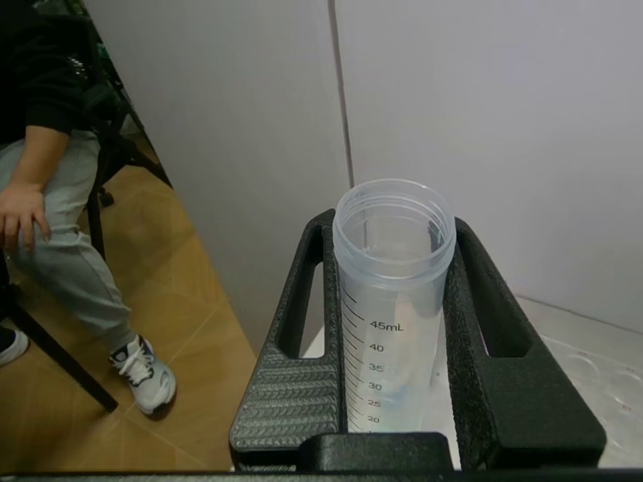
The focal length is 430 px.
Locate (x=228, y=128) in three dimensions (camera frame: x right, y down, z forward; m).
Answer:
(-0.131, -0.161, 0.625)

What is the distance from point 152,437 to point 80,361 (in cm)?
46.9

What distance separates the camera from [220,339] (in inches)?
59.73

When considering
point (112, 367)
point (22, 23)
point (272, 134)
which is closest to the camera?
point (272, 134)

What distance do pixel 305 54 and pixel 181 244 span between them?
157.6cm

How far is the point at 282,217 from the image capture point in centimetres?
71.1

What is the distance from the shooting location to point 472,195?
17.54 inches

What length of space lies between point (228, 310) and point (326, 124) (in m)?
1.22

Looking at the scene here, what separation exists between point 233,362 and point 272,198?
91.0cm

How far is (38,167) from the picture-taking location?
1080mm

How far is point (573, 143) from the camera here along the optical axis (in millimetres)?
351

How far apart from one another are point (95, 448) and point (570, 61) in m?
1.52

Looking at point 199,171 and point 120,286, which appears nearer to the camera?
point 199,171

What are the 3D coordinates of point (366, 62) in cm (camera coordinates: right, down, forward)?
(4.4, -17.1, 41.1)

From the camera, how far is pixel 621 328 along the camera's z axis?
447 mm

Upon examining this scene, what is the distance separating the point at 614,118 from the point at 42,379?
1788 millimetres

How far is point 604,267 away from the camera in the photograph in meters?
0.41

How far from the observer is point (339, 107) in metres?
0.47

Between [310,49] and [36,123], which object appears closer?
[310,49]

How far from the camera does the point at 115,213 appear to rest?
2161 millimetres

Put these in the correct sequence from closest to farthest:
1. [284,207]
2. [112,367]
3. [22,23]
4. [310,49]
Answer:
[310,49] → [284,207] → [22,23] → [112,367]

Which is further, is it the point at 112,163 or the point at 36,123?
the point at 112,163

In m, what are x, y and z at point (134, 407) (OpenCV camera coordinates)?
(-0.582, 0.521, 1.395)
